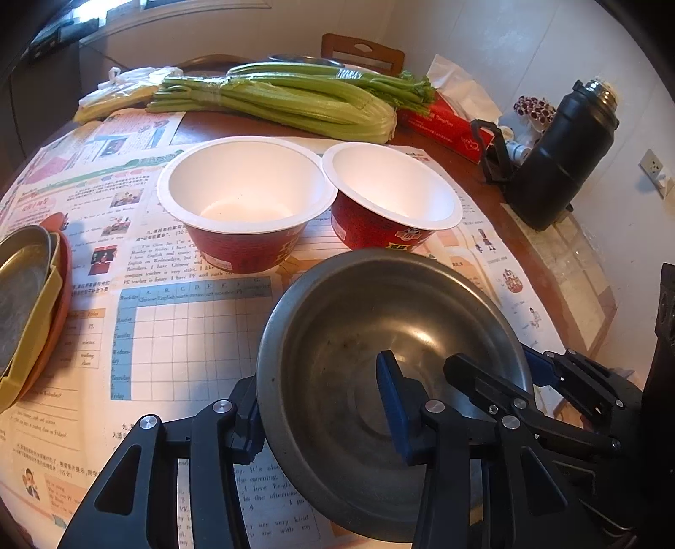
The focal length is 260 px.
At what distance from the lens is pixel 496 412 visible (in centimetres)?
9.0

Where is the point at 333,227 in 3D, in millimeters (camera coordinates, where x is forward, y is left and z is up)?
(200, 0, 47)

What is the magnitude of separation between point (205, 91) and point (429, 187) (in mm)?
339

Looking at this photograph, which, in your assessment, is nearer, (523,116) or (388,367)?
(388,367)

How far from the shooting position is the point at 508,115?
55.0 centimetres

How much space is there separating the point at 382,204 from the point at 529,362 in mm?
179

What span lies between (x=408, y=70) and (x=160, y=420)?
139.9 cm

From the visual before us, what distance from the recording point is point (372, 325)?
145 mm

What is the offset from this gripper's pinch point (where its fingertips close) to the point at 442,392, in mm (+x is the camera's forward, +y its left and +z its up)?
(4, -64, -27)

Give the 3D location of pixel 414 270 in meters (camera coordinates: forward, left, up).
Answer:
(0.139, -0.045, 0.009)

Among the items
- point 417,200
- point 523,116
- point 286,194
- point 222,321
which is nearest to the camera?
point 222,321

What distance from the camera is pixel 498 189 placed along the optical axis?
0.358m

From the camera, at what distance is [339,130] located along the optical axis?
28.5 centimetres

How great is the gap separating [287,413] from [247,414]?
1.4cm

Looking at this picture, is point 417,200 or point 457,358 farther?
point 417,200

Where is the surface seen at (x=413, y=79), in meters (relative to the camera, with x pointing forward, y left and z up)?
(0.274, -0.116, 0.302)

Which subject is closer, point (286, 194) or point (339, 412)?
point (339, 412)

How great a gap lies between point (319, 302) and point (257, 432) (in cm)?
6.4

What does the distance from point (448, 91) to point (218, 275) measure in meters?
0.468

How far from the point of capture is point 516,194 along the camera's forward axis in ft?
1.049

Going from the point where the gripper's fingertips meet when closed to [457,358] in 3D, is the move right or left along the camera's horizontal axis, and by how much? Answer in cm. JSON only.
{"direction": "right", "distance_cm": 6.4}

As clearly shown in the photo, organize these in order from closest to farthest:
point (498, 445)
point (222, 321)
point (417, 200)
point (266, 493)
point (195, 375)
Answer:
point (498, 445) < point (266, 493) < point (195, 375) < point (222, 321) < point (417, 200)

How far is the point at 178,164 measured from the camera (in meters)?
0.129

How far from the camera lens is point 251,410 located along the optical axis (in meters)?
0.077

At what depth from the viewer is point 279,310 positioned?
104 mm

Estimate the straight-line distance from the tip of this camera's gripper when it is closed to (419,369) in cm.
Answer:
5.5

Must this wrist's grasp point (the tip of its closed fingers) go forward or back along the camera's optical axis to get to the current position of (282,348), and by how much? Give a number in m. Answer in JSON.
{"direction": "back", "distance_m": 0.037}
